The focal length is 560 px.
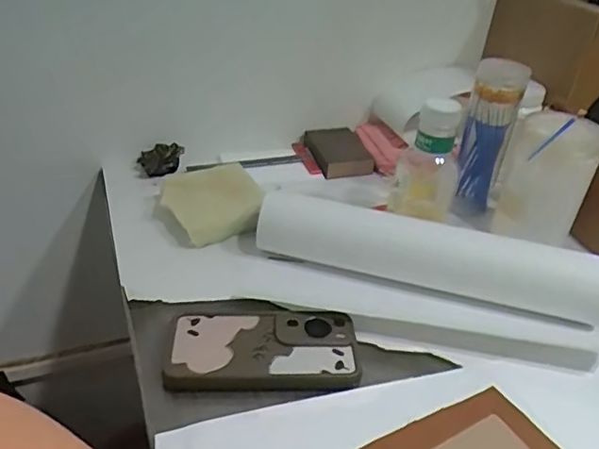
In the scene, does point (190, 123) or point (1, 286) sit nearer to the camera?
point (190, 123)

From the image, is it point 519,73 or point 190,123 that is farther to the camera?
point 190,123

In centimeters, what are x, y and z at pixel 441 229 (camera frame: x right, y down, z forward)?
(14.2, 0.5, 55.7)

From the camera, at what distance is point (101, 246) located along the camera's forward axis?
78.5 centimetres

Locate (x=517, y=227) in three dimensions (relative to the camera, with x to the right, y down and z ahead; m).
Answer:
(0.239, 0.004, 0.615)

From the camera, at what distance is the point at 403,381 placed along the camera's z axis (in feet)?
1.550

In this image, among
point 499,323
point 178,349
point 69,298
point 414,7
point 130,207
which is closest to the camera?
point 178,349

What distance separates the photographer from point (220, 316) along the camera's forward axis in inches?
20.01

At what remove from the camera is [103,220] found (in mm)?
758

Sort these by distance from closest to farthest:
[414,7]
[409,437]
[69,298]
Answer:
1. [409,437]
2. [414,7]
3. [69,298]

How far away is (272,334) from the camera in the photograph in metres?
0.489

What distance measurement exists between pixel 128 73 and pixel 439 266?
347 millimetres

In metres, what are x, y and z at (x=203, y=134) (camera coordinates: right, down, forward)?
(-0.133, -0.124, 0.771)

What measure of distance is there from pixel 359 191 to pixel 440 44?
10.29 inches

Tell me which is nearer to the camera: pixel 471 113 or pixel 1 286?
pixel 471 113

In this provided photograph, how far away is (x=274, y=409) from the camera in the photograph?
432 millimetres

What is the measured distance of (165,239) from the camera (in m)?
0.596

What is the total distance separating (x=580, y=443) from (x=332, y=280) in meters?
0.259

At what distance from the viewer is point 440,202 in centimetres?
64.4

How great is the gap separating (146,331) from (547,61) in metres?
0.629

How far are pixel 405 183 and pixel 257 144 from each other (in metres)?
0.339

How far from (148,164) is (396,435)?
0.450 metres

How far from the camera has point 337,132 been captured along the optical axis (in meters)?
0.793
